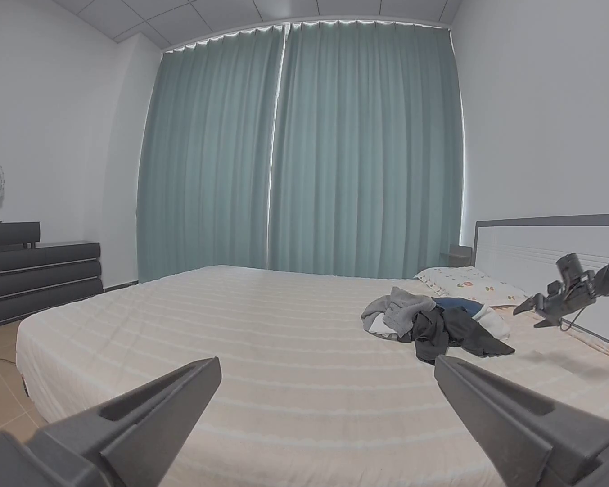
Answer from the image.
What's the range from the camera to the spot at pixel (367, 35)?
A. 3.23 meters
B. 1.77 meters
B
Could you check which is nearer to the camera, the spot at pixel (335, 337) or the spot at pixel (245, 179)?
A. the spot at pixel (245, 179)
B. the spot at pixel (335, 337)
B
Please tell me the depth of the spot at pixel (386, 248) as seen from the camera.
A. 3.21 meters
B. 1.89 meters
B
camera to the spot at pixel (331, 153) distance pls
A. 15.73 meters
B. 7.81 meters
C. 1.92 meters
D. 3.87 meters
C
